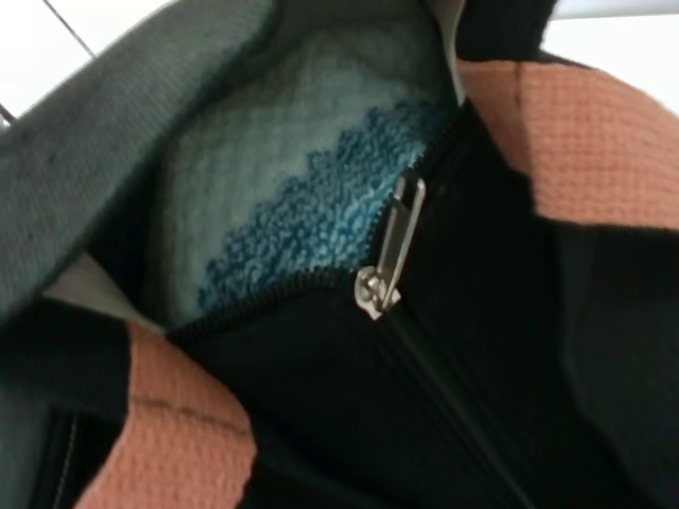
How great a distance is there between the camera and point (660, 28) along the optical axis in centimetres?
54.9

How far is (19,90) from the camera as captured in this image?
681 mm

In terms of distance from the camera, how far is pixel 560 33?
2.162 feet

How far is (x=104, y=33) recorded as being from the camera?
0.696 m

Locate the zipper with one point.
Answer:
[319,280]

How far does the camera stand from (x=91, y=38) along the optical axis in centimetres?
69.2
